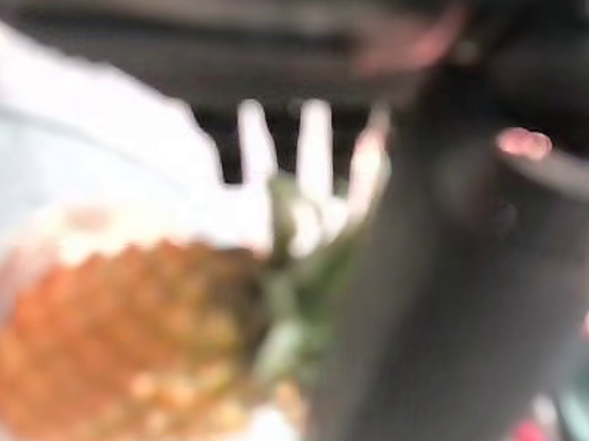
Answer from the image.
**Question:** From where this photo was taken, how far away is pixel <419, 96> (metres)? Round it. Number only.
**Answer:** 0.06

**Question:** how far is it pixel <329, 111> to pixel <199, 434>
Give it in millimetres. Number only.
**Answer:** 110

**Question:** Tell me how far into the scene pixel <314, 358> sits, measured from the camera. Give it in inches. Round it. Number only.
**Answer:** 4

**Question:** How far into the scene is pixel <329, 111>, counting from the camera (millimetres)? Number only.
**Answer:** 115

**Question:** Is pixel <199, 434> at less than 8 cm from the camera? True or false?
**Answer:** False.

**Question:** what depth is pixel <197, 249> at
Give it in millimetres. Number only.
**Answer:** 153

